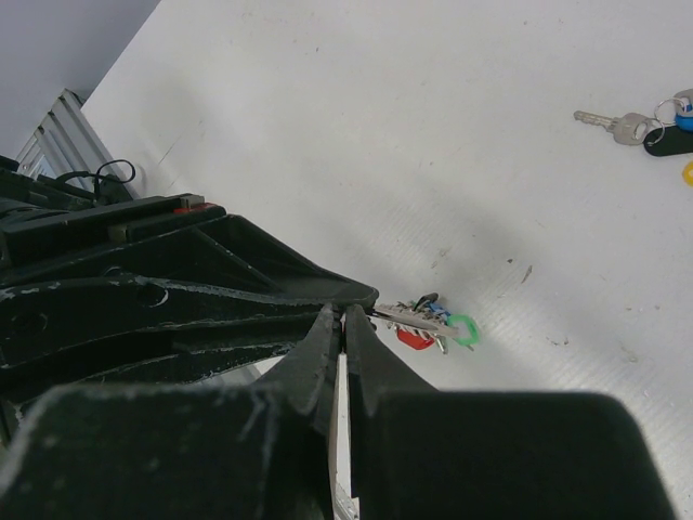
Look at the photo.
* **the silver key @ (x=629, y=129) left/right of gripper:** right
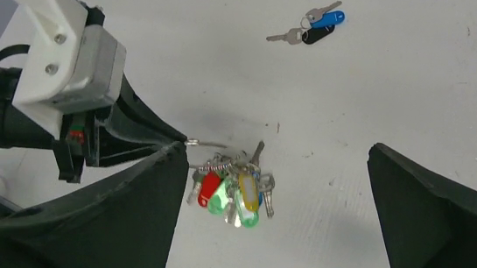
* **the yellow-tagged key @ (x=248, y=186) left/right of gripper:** left
